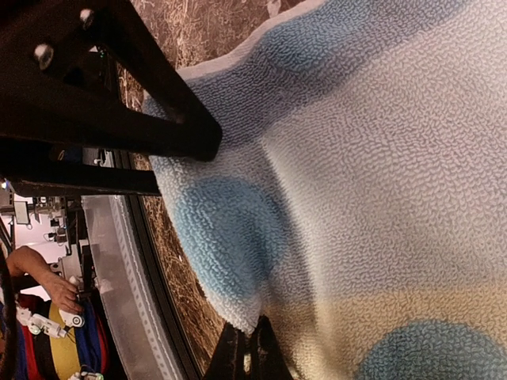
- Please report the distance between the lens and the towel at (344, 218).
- 7.7 cm
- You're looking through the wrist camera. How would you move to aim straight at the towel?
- 2.9 cm right, 4.7 cm up
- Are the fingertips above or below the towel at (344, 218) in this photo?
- below
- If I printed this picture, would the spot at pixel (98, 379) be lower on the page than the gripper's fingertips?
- yes
